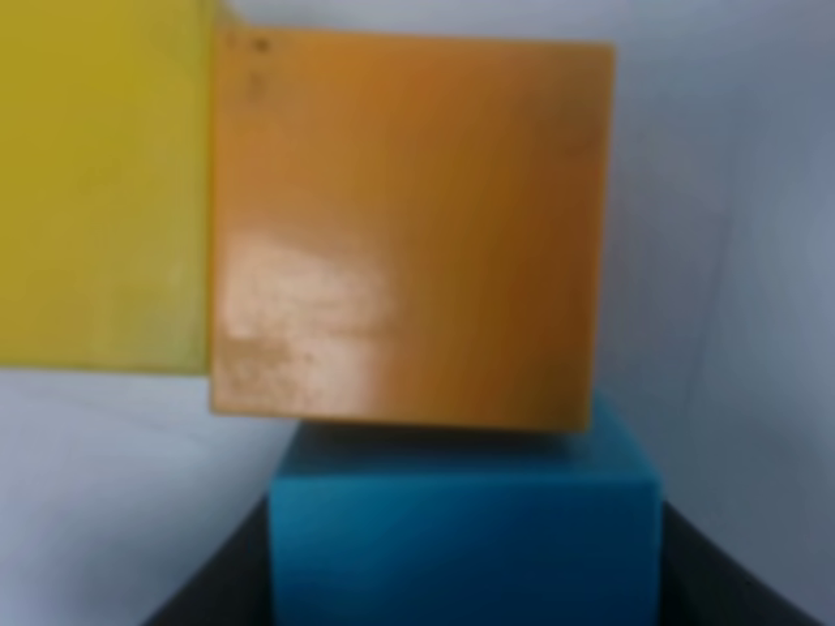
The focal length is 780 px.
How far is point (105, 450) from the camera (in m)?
0.125
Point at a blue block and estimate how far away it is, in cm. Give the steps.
Position in the image: (463, 543)
Edges: (269, 511), (662, 511)
Size in the image = 662 - 269 = 393 px
True size ~ 4.6 cm
Depth = focal length * true size / size in the image = 780 * 4.6 / 393 = 9.1 cm
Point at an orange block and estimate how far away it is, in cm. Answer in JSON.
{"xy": [406, 228], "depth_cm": 8.9}
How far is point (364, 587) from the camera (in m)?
0.094
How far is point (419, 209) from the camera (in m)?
0.088
